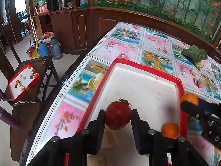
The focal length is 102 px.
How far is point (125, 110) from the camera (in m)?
0.102
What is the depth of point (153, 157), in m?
0.050
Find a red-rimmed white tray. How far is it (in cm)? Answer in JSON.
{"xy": [146, 86], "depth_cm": 25.4}
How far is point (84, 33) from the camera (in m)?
1.230
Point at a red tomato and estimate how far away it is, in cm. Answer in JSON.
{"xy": [118, 115], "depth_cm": 9.9}
